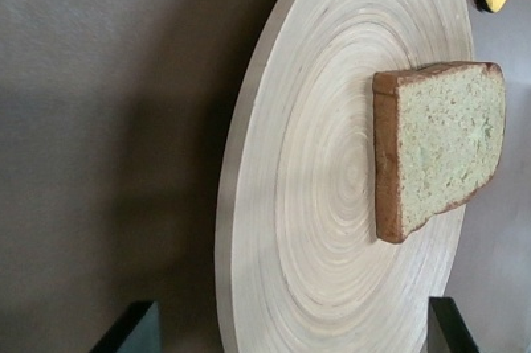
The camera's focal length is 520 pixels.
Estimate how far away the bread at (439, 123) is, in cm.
38.4
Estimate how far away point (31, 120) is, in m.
0.154
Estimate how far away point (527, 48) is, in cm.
83.2
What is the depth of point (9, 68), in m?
0.147
